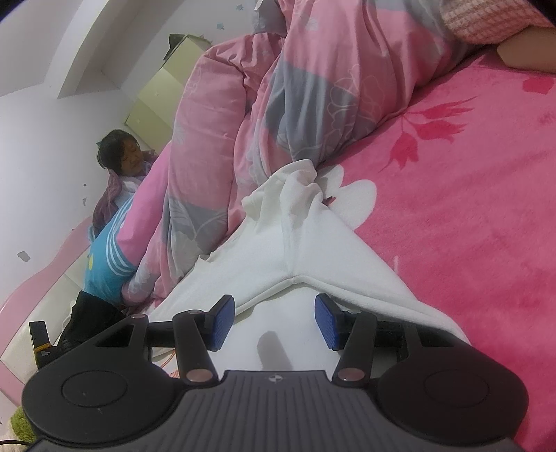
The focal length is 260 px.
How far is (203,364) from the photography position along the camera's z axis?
0.204 ft

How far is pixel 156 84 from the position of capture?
5.843ft

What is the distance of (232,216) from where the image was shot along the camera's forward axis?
488mm

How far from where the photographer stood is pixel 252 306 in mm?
195

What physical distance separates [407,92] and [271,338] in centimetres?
33.8

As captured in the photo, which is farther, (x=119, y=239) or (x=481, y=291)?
(x=119, y=239)

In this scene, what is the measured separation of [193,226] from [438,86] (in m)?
0.487

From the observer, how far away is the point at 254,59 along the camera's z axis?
43.8 cm

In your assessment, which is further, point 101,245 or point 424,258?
point 101,245

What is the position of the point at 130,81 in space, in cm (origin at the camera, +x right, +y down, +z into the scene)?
(-160.1, -171.1, 211.9)

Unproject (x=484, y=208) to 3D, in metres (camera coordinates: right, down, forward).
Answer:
(0.117, -0.017, 0.111)

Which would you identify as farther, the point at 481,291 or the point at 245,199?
the point at 245,199

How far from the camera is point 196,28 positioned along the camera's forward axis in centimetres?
176.7

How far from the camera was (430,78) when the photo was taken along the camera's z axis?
0.266m

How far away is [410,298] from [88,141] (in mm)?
2405

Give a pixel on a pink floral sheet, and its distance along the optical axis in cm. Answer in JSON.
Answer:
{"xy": [469, 194], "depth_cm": 12.8}

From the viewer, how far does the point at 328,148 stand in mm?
346

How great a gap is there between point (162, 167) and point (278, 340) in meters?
0.585

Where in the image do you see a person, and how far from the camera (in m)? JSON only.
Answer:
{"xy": [121, 156], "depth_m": 0.987}
